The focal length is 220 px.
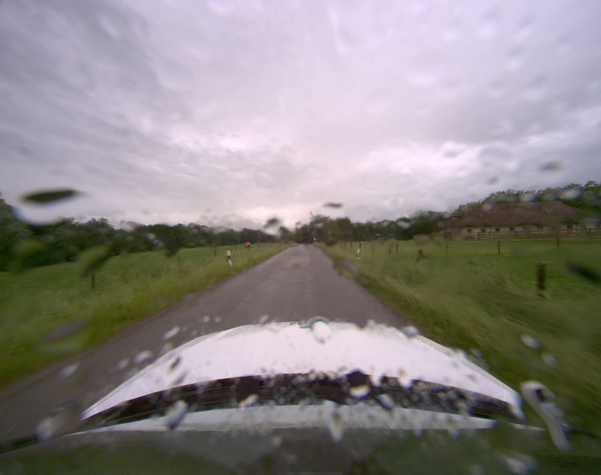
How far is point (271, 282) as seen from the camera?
8002mm

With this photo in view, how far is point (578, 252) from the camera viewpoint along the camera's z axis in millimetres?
16227

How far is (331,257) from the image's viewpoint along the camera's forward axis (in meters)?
18.4

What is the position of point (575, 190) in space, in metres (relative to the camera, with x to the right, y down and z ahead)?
(71.56, -12.03, 59.42)

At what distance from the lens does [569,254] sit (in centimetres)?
1579

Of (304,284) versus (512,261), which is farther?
(512,261)

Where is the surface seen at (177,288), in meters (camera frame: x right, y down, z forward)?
(-3.71, 1.51, 6.56)

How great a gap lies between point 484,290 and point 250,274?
850 cm

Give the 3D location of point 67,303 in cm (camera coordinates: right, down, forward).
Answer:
(-505, 141, 480)

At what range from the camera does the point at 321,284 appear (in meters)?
7.41

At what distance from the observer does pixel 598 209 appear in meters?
53.0

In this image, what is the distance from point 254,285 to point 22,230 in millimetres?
47168

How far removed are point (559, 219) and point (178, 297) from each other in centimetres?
6862

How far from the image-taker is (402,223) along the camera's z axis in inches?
2816

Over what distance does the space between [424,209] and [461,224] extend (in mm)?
25046

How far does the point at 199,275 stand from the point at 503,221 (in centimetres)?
5931

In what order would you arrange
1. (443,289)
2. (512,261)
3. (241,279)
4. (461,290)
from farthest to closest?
(512,261) → (241,279) → (443,289) → (461,290)

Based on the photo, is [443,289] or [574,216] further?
[574,216]

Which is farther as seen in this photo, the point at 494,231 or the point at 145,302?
the point at 494,231

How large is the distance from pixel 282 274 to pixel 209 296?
3.65m

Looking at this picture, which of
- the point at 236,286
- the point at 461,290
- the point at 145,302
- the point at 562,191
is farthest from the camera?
the point at 562,191

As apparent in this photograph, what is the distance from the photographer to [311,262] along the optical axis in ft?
45.3

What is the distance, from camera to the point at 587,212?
54.5 meters
